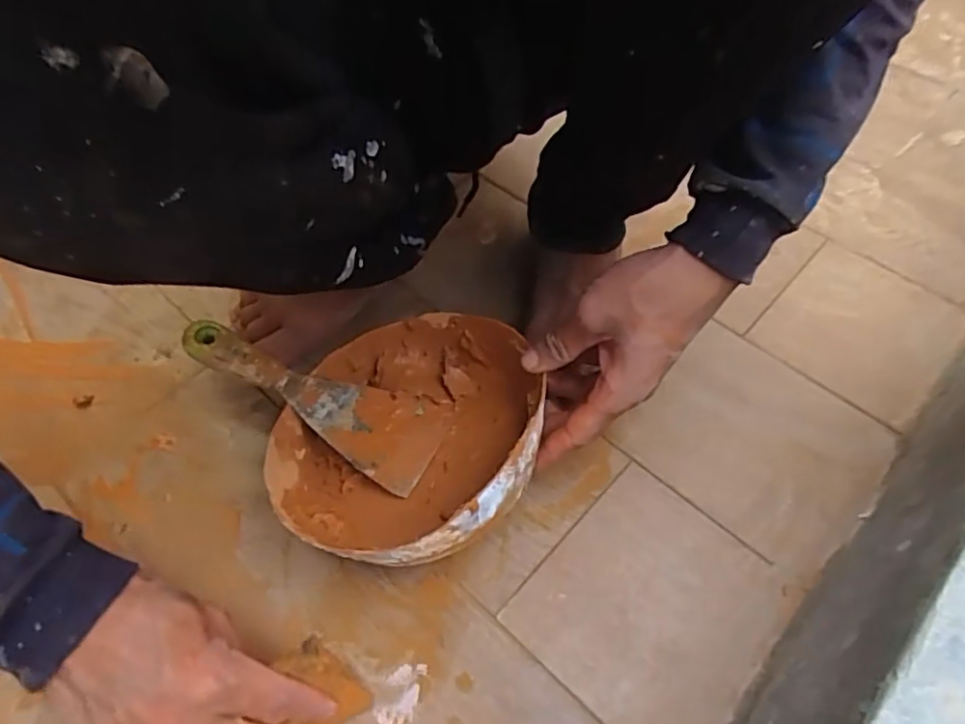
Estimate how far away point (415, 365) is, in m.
0.400
